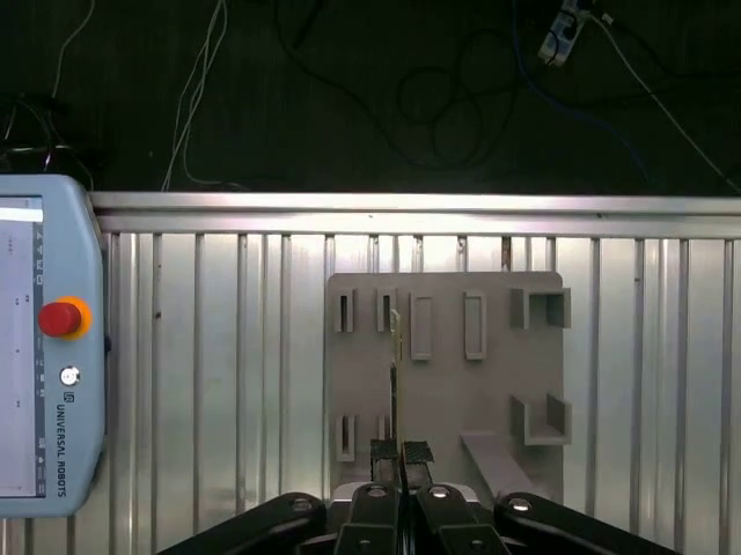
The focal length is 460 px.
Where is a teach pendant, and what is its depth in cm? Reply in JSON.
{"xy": [46, 348], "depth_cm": 38.8}
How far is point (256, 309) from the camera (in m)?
0.419
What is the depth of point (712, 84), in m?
1.225
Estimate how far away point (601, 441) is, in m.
0.409
